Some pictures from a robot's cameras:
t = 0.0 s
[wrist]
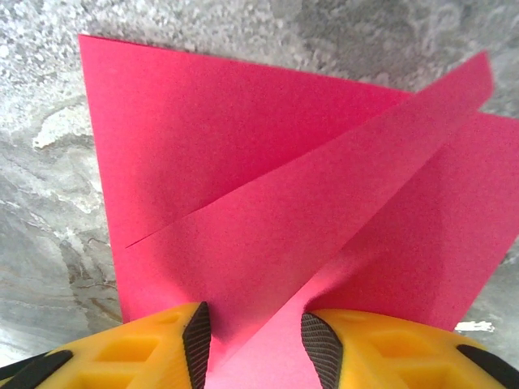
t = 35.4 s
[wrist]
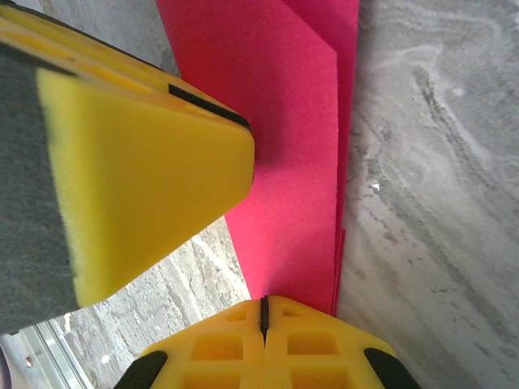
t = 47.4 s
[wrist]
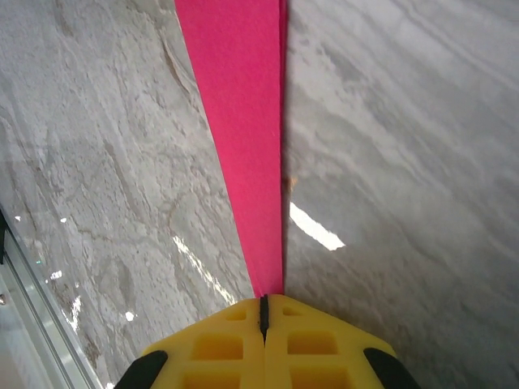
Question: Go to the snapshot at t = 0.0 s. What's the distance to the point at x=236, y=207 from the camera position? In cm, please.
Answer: It's about 7.5 centimetres away.

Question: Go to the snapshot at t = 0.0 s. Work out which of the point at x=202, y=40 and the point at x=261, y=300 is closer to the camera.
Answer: The point at x=202, y=40 sits closer.

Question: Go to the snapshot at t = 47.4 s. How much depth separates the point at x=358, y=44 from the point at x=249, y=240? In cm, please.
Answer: The point at x=249, y=240 sits 2.5 centimetres further back.

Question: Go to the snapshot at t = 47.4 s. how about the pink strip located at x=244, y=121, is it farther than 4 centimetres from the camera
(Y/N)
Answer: Y

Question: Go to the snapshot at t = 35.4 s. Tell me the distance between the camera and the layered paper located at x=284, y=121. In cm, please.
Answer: Roughly 7.5 centimetres.

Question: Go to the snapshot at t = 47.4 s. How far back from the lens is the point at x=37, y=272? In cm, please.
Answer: About 23.2 centimetres from the camera.

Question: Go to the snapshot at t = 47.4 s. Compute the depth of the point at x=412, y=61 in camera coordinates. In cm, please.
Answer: 6.6 centimetres.

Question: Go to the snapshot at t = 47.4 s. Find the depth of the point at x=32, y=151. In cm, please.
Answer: 20.9 centimetres or so.

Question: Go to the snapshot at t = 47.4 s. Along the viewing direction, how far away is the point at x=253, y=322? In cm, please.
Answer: I'd say 7.5 centimetres.

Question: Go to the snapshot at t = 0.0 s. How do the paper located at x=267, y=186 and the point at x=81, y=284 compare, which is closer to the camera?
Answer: The paper located at x=267, y=186 is closest.

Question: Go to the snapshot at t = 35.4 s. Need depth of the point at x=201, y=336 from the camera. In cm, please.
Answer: Maybe 7.0 centimetres.

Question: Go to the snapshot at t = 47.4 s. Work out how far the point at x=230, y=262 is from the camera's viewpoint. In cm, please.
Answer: Maybe 10.5 centimetres.

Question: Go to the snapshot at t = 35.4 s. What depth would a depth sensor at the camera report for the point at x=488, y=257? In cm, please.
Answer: I'd say 6.1 centimetres.

